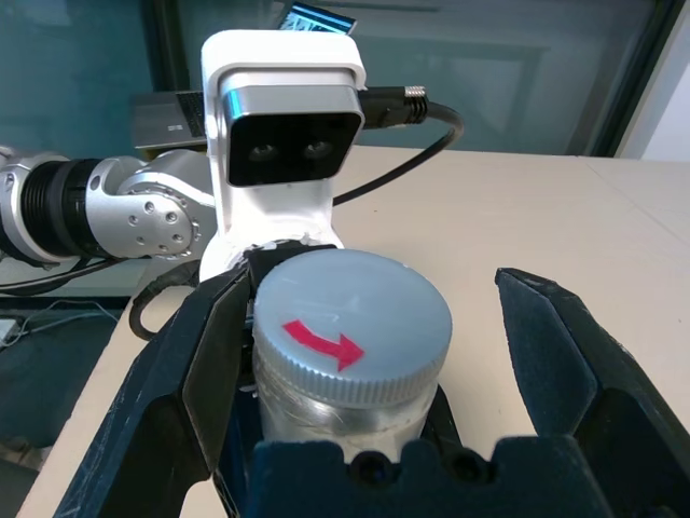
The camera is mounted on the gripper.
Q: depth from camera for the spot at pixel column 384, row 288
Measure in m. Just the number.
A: 0.111
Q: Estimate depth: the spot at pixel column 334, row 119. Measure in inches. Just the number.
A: 6.1
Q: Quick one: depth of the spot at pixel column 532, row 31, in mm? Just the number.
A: 1169
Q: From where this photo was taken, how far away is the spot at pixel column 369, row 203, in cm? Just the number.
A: 53.6
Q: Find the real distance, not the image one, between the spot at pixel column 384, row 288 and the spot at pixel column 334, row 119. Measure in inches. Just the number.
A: 2.9
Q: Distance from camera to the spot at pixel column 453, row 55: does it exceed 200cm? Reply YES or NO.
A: NO
